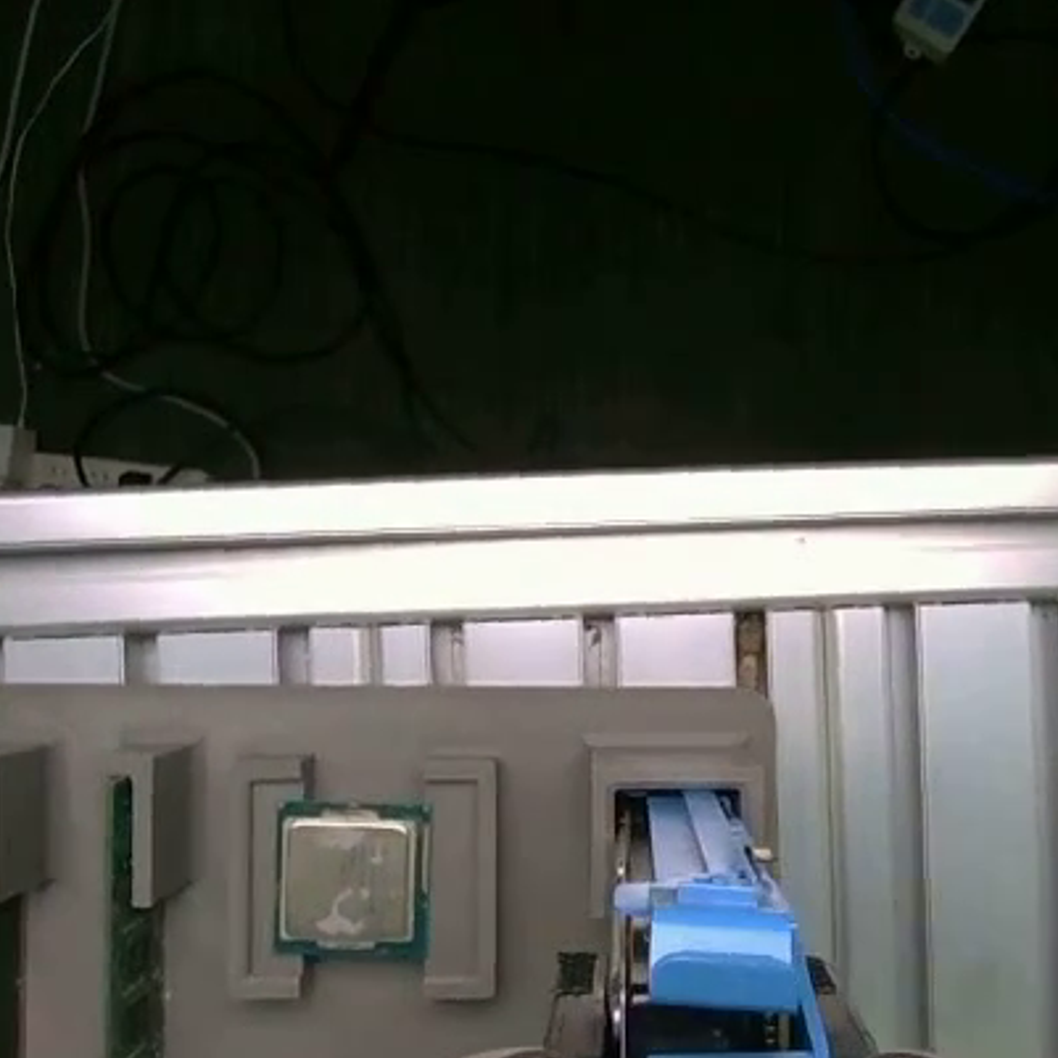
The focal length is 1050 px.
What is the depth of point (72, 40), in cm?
109.2
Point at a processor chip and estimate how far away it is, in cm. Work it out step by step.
Pixel: (349, 861)
Opposite edges: (352, 806), (352, 953)
Size in the image = 953 − 806 = 147 px
Actual size ≈ 3.6 cm
Distance = focal length × actual size ÷ size in the image = 1050 × 3.6 ÷ 147 = 25.7 cm
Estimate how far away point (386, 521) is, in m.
0.273
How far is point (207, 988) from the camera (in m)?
0.261
